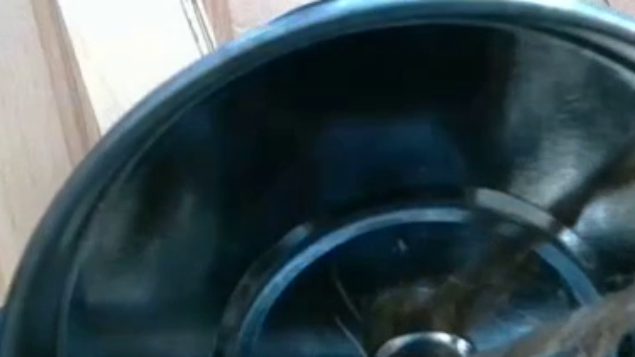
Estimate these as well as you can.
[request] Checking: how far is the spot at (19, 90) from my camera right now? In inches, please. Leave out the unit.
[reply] 6.9
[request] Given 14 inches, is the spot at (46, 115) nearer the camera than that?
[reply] Yes
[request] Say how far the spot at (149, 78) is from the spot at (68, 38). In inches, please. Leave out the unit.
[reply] 1.2
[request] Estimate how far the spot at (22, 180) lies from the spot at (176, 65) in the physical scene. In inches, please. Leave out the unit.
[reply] 2.4
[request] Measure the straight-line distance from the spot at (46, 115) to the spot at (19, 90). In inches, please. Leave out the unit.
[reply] 0.5
